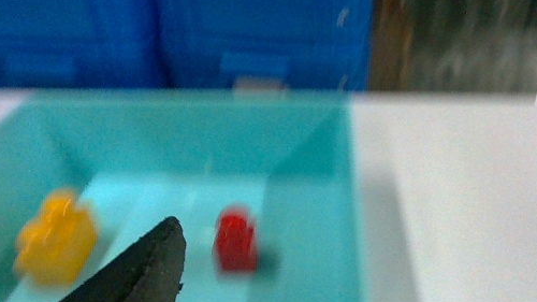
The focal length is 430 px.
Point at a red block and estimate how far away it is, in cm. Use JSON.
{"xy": [233, 243], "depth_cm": 34.1}
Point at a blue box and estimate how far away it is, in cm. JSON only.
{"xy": [83, 149], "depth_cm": 44.6}
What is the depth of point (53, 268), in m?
0.33
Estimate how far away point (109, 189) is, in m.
0.45
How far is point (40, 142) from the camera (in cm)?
42.1
